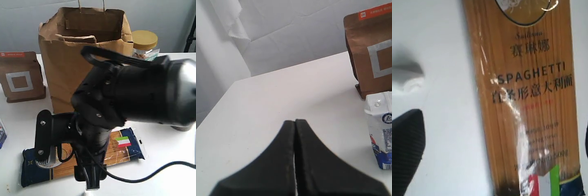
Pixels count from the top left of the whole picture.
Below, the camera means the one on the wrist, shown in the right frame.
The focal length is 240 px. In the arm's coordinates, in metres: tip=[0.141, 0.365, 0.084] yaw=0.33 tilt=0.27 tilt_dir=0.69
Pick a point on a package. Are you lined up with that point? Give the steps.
Package: pixel (525, 77)
Where the gripper would land: (477, 86)
Gap right in the image ≈ 0.040 m
Gap up in the image ≈ 0.008 m
Image right, in the arm's axes = (cos(yaw), sin(yaw)) = (cos(0.33), sin(0.33)) = (0.946, 0.324)
Image up, in the arm's axes = (-sin(yaw), cos(yaw)) = (-0.324, 0.946)
Move = gap right · image right + gap up · image up = 0.040 · (0.946, 0.324) + 0.008 · (-0.324, 0.946) = (0.035, 0.021) m
New position = tip + move = (0.141, 0.365) + (0.035, 0.021) = (0.176, 0.386) m
Distance to move = √(0.035² + 0.021²) = 0.041 m
Lined up (within 0.02 m)? 0.041 ≥ 0.02, so no
